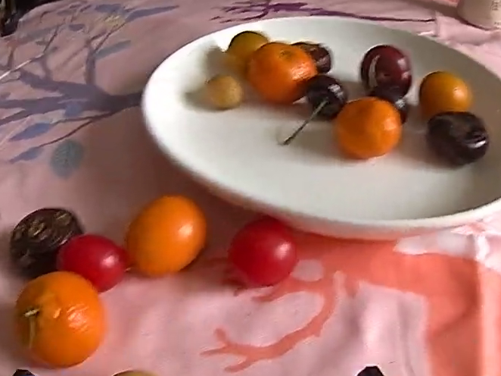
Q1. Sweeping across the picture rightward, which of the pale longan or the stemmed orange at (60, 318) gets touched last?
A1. the pale longan

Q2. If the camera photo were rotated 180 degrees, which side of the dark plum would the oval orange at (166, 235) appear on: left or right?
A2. right

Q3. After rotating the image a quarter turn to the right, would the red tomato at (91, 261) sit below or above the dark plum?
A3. above

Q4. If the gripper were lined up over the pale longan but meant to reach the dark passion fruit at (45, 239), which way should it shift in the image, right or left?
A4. left

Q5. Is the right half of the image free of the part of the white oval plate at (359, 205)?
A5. no

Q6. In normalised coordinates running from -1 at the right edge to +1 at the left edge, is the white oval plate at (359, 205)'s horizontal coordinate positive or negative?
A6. negative

